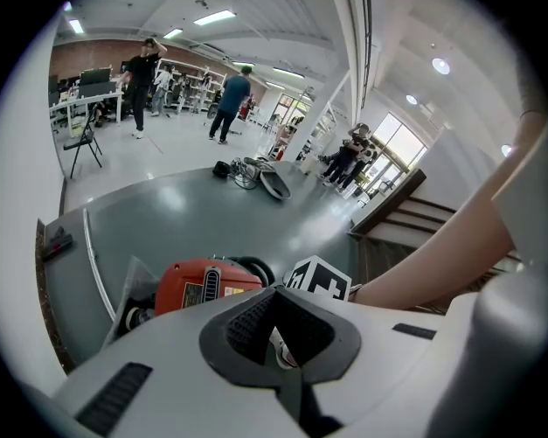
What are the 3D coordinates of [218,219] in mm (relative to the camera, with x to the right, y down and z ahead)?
(-413, -1, 951)

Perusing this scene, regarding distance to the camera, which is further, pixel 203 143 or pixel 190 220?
pixel 203 143

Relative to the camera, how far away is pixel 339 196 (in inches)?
120.63

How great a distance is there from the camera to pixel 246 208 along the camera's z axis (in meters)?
1.176

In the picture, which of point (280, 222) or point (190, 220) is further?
point (280, 222)

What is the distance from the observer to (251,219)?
43.45 inches

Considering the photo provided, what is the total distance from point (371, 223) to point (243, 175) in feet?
6.058

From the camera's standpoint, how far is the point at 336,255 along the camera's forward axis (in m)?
1.326

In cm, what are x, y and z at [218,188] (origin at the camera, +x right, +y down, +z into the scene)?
(-52.6, -29.0, 117.7)

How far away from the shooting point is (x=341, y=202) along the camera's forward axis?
277.5 centimetres

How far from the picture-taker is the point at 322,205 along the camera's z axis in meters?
2.077

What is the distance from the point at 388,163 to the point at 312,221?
7049 millimetres

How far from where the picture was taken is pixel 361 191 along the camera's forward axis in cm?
401.7

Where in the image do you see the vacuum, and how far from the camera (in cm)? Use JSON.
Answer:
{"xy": [209, 283], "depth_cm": 24.0}

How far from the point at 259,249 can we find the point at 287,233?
357 millimetres

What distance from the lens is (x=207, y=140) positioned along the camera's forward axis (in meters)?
2.617

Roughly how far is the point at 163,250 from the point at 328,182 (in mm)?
3424
